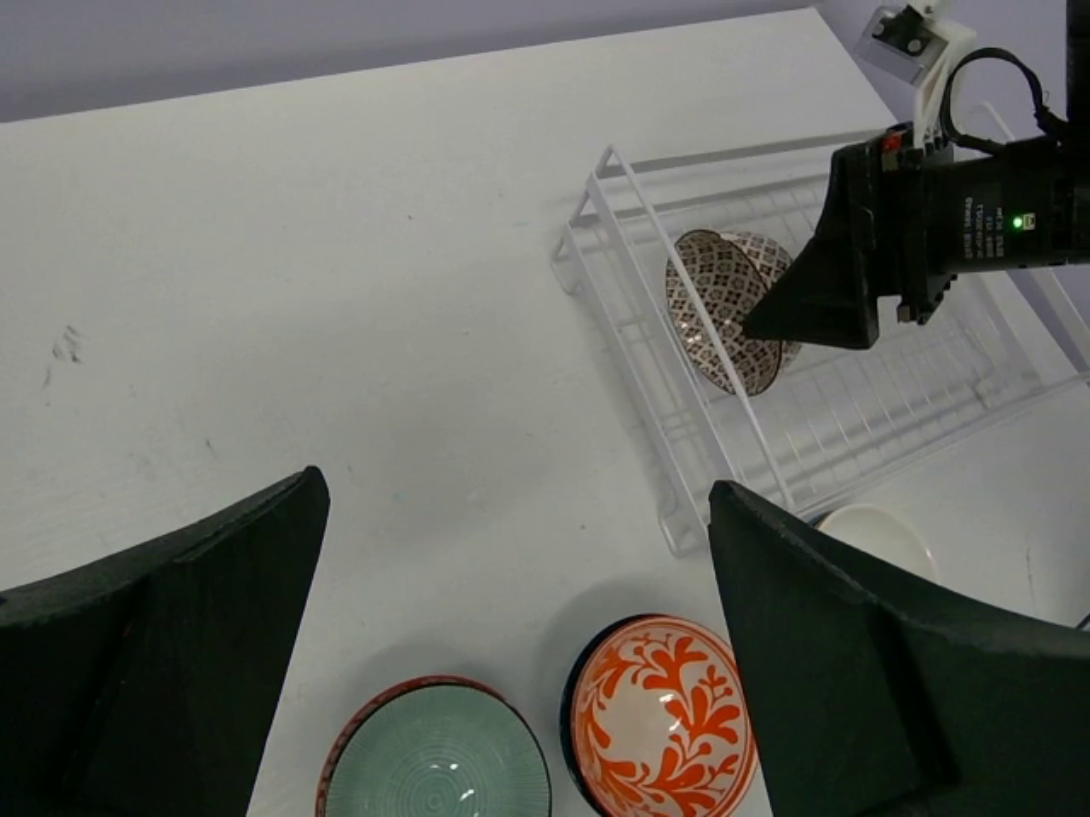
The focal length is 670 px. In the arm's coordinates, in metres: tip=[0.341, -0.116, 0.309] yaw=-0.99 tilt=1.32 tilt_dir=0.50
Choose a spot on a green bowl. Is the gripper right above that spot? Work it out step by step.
Green bowl: at (438, 756)
Going straight down, the gripper lands at: (388, 629)
Gap right in the picture: about 0.029 m
Gap up in the picture: about -0.068 m
Picture right, in the arm's axes = (cos(yaw), sin(yaw)) = (cos(-0.99), sin(-0.99)) = (0.549, -0.836)
Picture up, in the arm's axes = (-sin(yaw), cos(yaw)) = (0.836, 0.549)
Move = gap right * picture right + gap up * picture up = 0.029 * (0.549, -0.836) + (-0.068) * (0.836, 0.549) = (-0.041, -0.062) m
Goal = tip + move = (0.341, -0.116) + (-0.041, -0.062) = (0.300, -0.178) m
Distance to move = sqrt((-0.041)^2 + (-0.062)^2) = 0.074 m
Lined up (within 0.02 m)? 0.074 >= 0.02, so no
